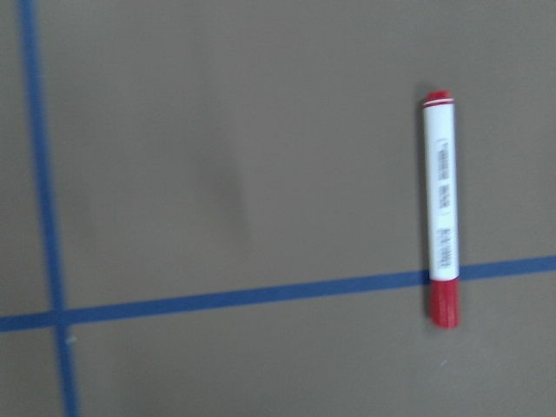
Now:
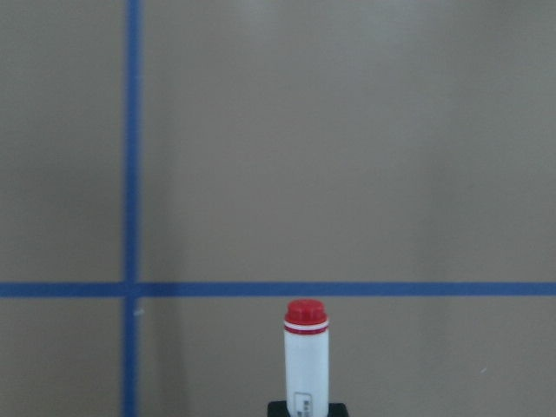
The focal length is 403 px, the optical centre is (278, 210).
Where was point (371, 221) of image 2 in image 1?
[289, 234]
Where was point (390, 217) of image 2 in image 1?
[311, 227]
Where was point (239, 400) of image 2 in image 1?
out of view
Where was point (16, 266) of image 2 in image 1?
out of view
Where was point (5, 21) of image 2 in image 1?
out of view
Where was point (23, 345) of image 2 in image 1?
out of view
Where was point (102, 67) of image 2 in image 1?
out of view
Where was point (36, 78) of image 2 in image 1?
out of view
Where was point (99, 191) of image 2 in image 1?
out of view
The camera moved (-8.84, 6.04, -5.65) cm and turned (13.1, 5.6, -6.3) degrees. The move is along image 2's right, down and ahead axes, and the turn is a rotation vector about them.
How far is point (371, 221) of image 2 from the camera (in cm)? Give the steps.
Match in image 1: (289, 234)
Lens distortion: small
Corrected for the turn = (289, 234) rotated by (-13.1, -5.6, 6.3) degrees = (241, 328)
Parallax in x = 241 - 371 = -130 px
Pixels from centre = 241 - 278 = -37 px
Depth = (focal length * move right - pixels from centre * move ahead) / parallax = (403 * (-8.84) - (-37) * (-5.65)) / (-130) = (-3562.52 - 209.05) / (-130) = -3771.57 / (-130) = 29.0 cm
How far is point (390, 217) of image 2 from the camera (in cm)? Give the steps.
Match in image 1: (311, 227)
Lens distortion: small
Corrected for the turn = (311, 227) rotated by (-13.1, -5.6, 6.3) degrees = (265, 323)
Parallax in x = 265 - 390 = -125 px
Pixels from centre = 265 - 278 = -13 px
Depth = (focal length * move right - pixels from centre * move ahead) / parallax = (403 * (-8.84) - (-13) * (-5.65)) / (-125) = (-3562.52 - 73.45) / (-125) = -3635.97 / (-125) = 29.1 cm
